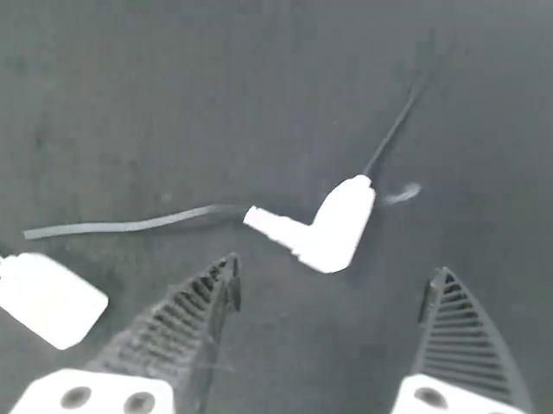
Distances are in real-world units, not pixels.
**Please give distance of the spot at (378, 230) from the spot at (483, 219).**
Around 6.6 cm.

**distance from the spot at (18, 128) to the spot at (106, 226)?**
Around 7.6 cm.

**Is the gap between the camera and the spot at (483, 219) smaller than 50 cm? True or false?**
True.

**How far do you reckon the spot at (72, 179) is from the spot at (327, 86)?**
Around 15.9 cm.

